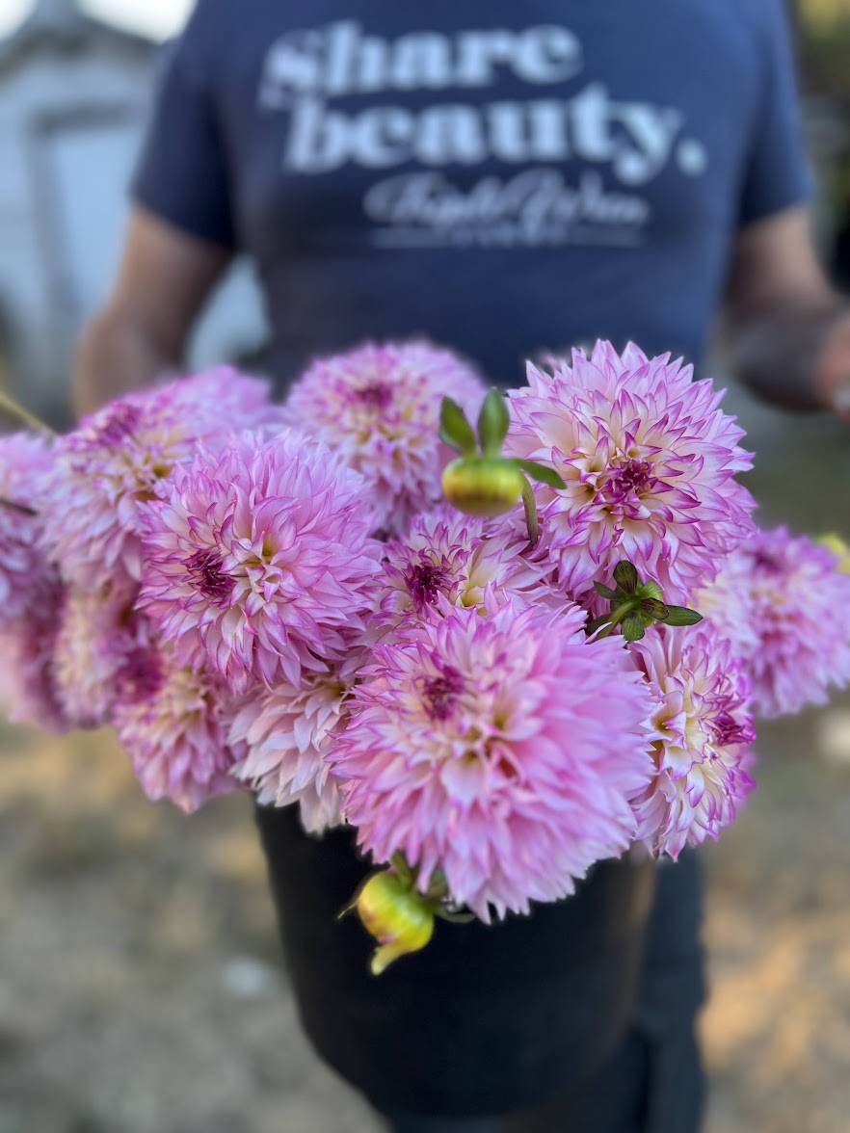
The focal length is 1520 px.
<question>how wide would u say the pale pink dahlia bloom at (x=496, y=753) is
Options: 3 in | 6 in</question>
<answer>6 in</answer>
<question>Check whether the width of the green flower bud at (x=393, y=918) is under 1 in.
Options: No | Yes</question>
<answer>No</answer>
<question>I'd like the distance from the camera to the green flower bud at (x=393, y=918).
Options: 20 in | 31 in</question>
<answer>31 in</answer>
